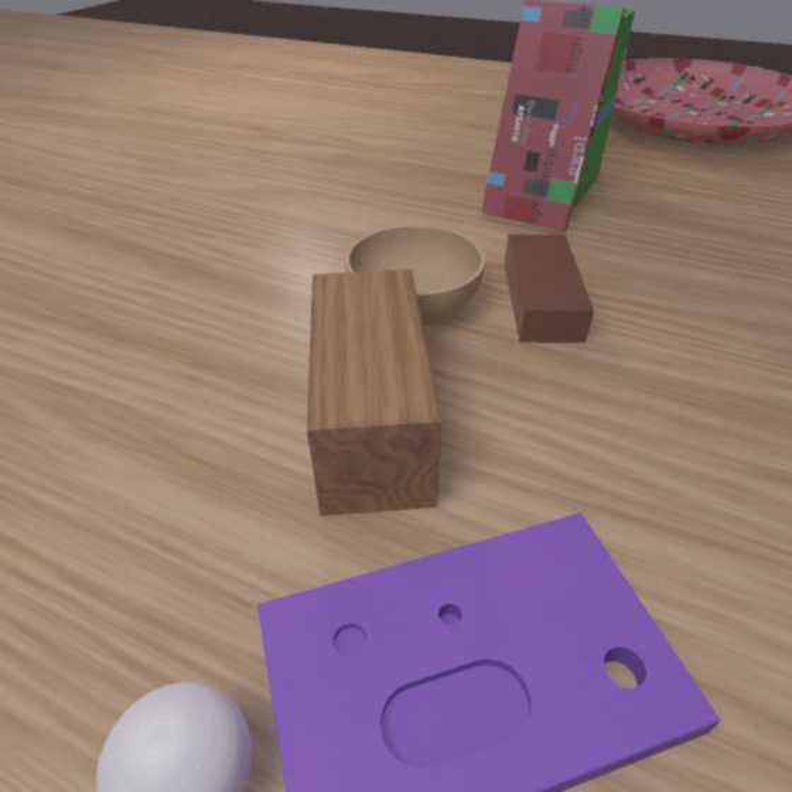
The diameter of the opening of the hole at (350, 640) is 1.1 cm.
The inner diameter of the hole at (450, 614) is 0.8 cm.
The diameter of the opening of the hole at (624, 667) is 1.3 cm.
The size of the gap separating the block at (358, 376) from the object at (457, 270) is 0.7 cm.
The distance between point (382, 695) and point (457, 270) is 25.5 cm.
